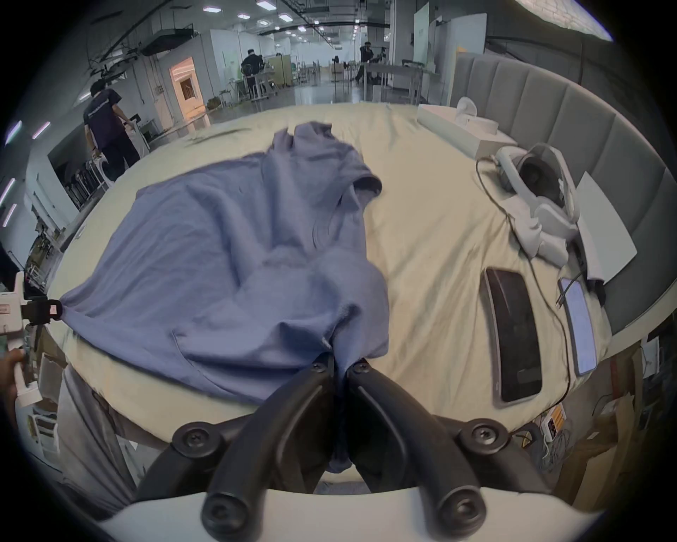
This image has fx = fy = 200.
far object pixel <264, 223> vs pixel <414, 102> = Pixel <414, 102>
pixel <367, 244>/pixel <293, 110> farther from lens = Pixel <293, 110>
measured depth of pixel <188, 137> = 69.3 cm
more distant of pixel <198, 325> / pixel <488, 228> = Pixel <488, 228>
